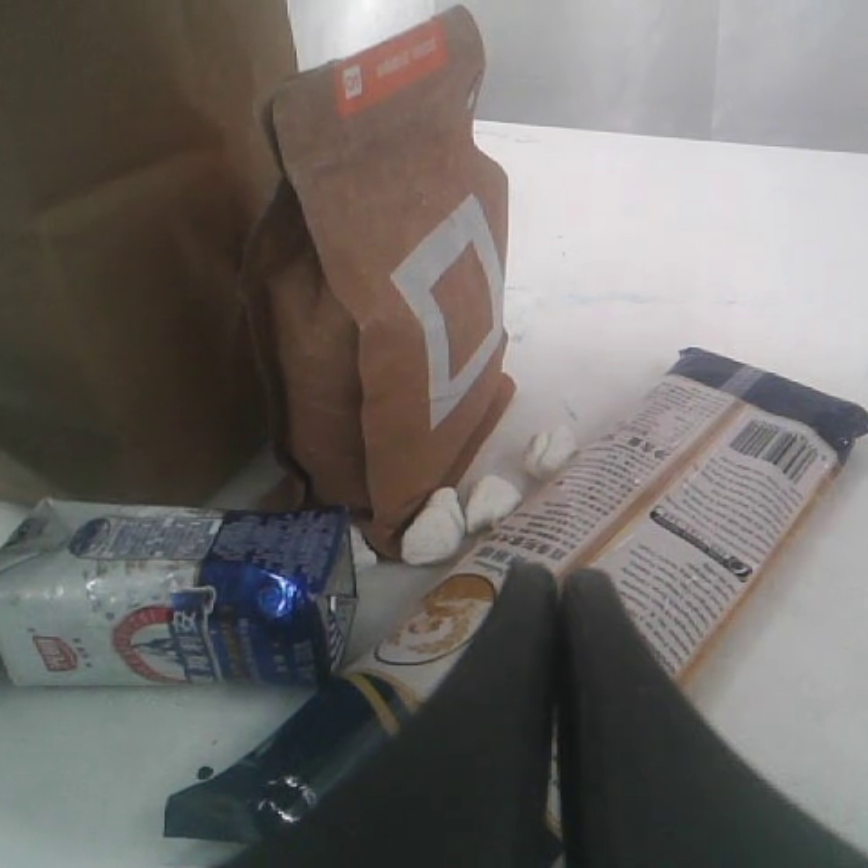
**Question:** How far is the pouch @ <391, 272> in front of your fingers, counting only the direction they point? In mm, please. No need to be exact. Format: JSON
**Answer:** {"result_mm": 192}

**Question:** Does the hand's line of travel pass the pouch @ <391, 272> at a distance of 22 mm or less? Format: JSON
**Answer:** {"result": false}

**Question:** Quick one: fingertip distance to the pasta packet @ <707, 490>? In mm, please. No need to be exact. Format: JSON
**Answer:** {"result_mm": 239}

